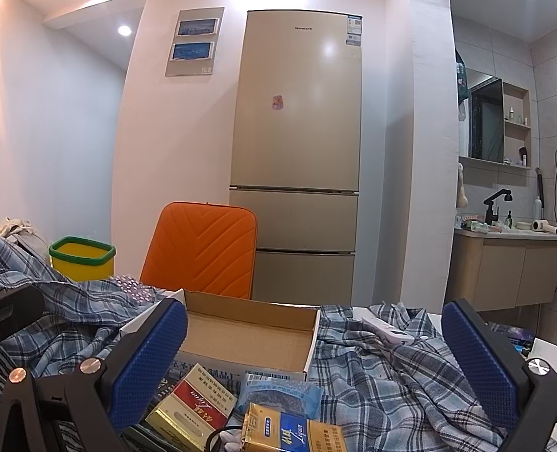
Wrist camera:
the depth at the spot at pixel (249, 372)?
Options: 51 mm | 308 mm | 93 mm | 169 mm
308 mm
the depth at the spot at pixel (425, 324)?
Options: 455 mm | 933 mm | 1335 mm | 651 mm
455 mm
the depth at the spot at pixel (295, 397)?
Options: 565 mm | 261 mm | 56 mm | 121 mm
261 mm
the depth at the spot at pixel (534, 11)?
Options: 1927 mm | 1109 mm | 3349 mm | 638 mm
1109 mm
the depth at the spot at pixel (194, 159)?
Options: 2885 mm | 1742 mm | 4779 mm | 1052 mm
1742 mm
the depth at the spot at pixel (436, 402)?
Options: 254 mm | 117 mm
254 mm
